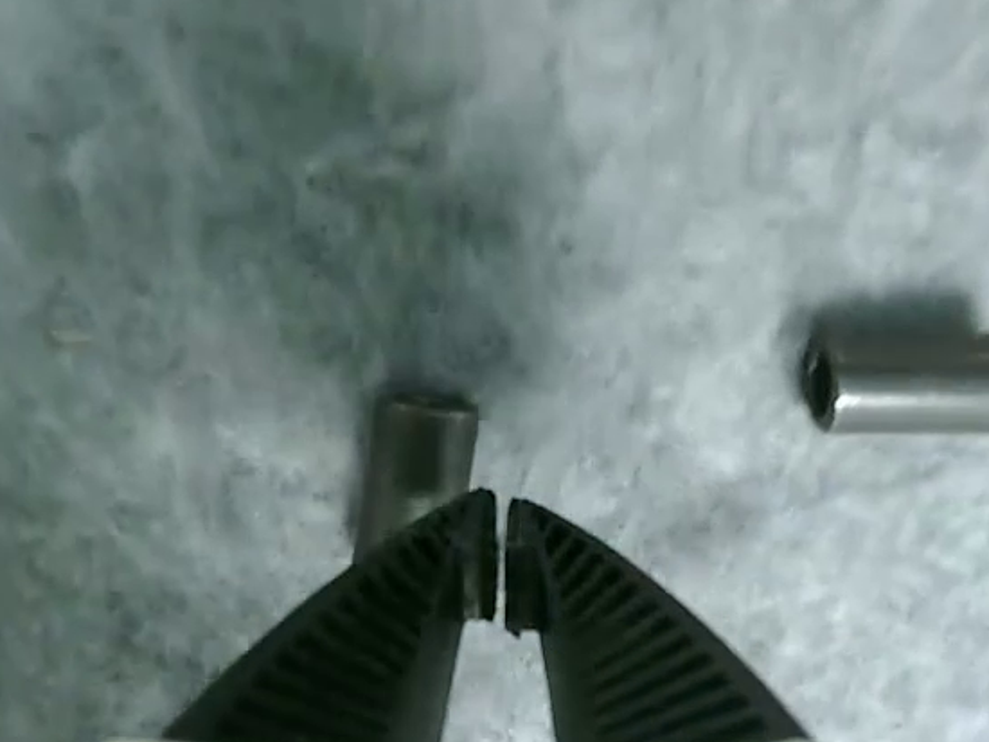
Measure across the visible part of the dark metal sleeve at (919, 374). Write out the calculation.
Physical size ≈ 1.7 cm
Edge pixels: (919, 335), (919, 432)
Apparent size = 432 - 335 = 97 px
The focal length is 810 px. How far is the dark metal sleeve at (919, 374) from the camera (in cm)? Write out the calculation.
Depth = focal length × physical size / apparent size = 810 × 1.7 / 97 = 14.2 cm
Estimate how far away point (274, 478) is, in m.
0.14
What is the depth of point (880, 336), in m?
0.14
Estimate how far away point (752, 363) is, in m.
0.14
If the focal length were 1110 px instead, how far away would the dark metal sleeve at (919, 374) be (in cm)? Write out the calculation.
Depth = focal length × physical size / apparent size = 1110 × 1.7 / 97 = 19.5 cm
